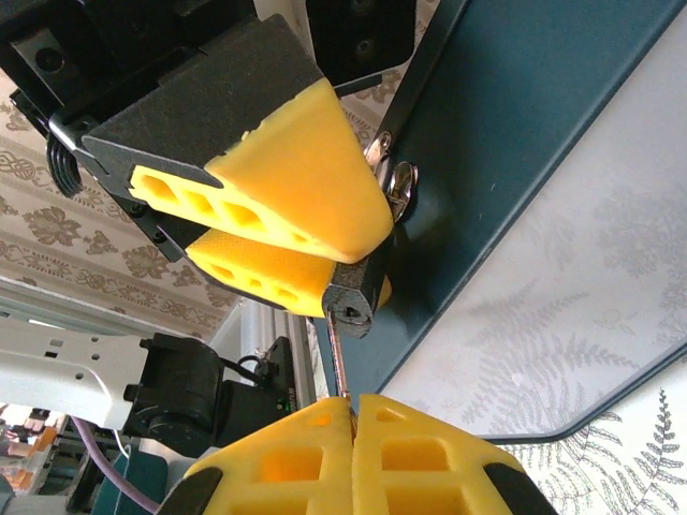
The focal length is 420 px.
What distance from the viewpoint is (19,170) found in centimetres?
54.1

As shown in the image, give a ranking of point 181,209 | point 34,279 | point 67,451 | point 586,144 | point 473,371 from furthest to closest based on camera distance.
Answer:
point 67,451 > point 34,279 > point 473,371 > point 181,209 > point 586,144

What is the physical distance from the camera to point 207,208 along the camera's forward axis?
105 millimetres

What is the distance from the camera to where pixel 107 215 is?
602 millimetres

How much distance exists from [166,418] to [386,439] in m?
0.32

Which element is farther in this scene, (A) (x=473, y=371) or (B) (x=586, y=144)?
(A) (x=473, y=371)

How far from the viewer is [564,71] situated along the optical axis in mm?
84

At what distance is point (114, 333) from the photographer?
686 mm

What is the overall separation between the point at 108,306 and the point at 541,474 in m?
0.69

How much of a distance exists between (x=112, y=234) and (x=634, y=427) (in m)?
0.66

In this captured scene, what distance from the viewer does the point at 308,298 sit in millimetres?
125

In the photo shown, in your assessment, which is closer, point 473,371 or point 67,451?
point 473,371

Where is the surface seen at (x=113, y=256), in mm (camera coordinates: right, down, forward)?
(-359, 0, 641)

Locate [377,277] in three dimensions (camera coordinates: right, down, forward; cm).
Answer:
(0.8, 0.5, 10.4)

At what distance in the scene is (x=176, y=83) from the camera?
99 millimetres

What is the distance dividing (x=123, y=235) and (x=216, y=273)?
22.26 inches

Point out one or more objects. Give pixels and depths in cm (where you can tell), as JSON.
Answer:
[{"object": "dark teal box", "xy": [515, 140], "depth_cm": 9.4}, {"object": "thin grey metal key", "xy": [335, 359]}]

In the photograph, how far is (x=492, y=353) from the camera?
12.8 cm
